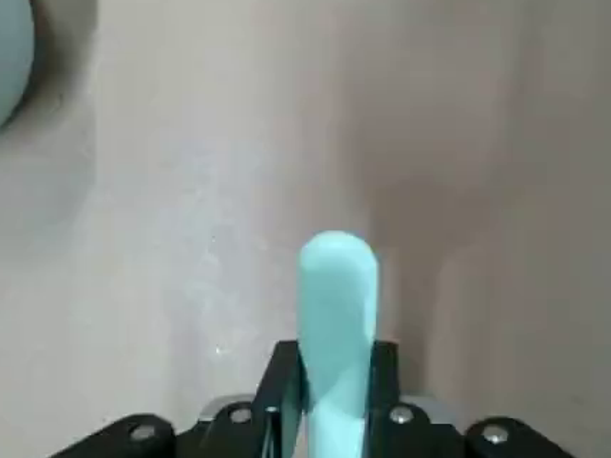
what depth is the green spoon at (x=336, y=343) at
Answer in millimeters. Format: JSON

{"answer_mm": 141}

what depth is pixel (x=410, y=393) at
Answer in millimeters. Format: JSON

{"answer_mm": 227}

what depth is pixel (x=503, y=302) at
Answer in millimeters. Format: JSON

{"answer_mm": 211}

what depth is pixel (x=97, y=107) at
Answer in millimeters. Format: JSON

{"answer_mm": 224}

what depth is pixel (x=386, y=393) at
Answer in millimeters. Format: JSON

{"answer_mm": 121}

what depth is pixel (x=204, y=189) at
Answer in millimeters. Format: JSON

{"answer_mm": 224}

